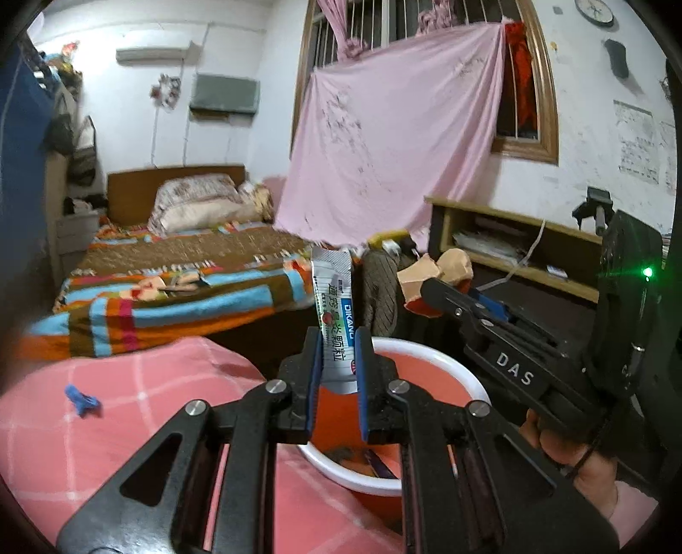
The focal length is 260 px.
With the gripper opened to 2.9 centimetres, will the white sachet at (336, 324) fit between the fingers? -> Yes
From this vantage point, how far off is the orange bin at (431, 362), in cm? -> 39.2 centimetres
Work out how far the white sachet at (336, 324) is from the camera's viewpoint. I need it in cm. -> 12.3 centimetres
